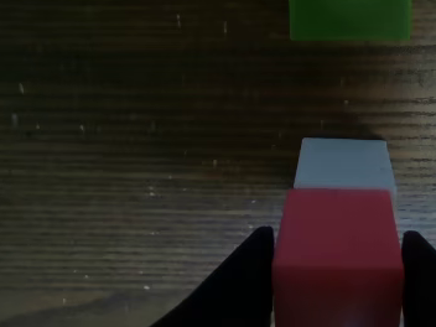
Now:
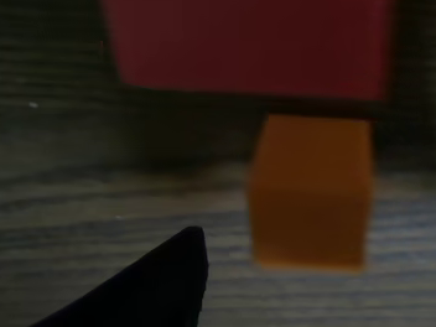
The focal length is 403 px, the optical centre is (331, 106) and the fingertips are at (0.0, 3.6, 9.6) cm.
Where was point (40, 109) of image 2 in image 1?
[150, 290]
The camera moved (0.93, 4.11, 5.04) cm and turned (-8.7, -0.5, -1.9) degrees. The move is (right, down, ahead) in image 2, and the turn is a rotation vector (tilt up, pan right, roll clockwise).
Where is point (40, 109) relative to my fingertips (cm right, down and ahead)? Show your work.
In image 1: (150, 290)
Lens distortion: small
Without the rotation = (150, 290) rotated by (8.7, 0.5, 1.9) degrees = (159, 214)
Disparity in x = 159 - 40 = 119 px
Pixels from centre = 159 - 331 = -172 px
Depth = (focal length * move right - pixels from centre * move ahead) / disparity = (403 * 0.93 - (-172) * 5.04) / 119 = (374.79 - (-866.88)) / 119 = 1241.67 / 119 = 10.4 cm
Right of the camera = (x - centre x) * depth / focal length = (40 - 331) * 10.4 / 403 = -7.5 cm
Down from the camera = (y - centre y) * depth / focal length = (109 - 106) * 10.4 / 403 = 0.1 cm
From the fingertips = (right, down, depth) - fingertips = (-7.5, 0.1, 10.4) - (0.0, 3.6, 9.6) = (-7.5, -3.5, 0.8) cm
Would closing now pinch that exact spot? no
